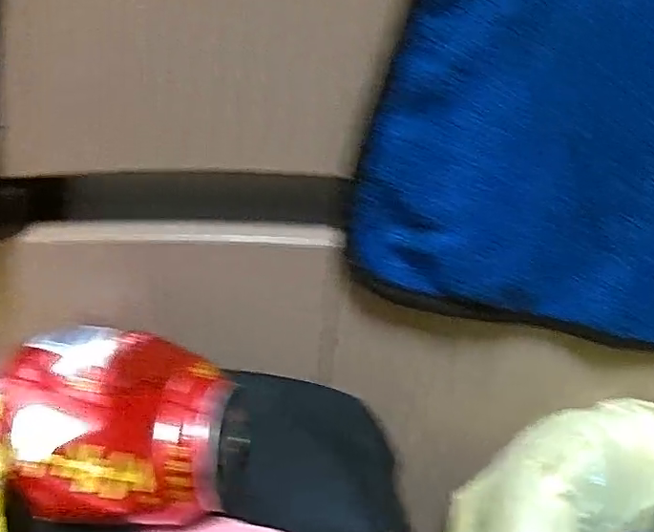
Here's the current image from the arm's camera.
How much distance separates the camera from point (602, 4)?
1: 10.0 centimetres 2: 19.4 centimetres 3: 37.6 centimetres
2
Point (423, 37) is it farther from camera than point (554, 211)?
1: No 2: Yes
1
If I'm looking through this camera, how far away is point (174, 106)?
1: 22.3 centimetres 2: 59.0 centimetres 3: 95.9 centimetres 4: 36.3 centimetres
1
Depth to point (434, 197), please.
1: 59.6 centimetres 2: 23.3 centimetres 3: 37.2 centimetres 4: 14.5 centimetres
2
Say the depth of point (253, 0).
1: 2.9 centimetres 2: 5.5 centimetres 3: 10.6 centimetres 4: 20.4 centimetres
4
